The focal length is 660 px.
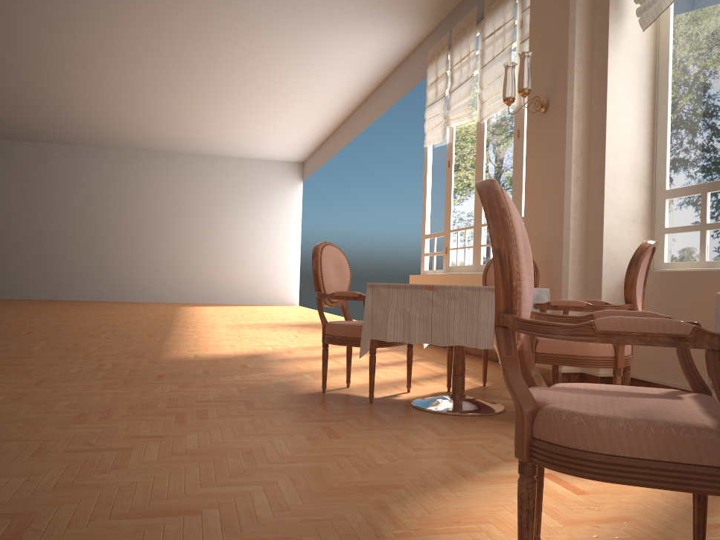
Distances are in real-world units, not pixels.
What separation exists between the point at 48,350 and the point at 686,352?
17.9ft

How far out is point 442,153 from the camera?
789cm

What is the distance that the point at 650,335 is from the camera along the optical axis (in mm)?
1229

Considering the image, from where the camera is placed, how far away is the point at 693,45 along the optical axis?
3963 millimetres

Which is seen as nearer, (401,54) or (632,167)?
(632,167)

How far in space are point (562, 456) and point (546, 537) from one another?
609 millimetres

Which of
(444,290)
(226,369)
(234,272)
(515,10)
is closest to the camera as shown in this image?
(444,290)

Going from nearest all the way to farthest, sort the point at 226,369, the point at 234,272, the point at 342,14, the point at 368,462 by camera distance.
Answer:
the point at 368,462 → the point at 226,369 → the point at 342,14 → the point at 234,272

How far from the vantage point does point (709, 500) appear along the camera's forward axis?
2.15 metres

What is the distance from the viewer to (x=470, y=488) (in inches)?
86.4

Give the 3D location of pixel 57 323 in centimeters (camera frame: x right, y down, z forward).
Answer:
(-409, 73, 890)

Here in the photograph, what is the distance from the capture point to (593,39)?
4.35 meters

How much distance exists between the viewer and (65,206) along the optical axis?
16.9 m

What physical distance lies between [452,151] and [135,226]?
11993mm

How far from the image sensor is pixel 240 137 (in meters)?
15.5

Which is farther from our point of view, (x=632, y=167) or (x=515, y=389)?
(x=632, y=167)

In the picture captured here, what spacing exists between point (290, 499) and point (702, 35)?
11.7ft

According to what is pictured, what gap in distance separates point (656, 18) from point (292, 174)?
48.9ft

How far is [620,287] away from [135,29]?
7.45 m

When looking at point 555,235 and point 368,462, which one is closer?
point 368,462

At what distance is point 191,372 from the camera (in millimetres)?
4716

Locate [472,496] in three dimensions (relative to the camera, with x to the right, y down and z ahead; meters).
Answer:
(0.36, 0.73, 2.12)

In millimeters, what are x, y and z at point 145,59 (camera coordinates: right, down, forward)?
(-3286, -3228, 10118)
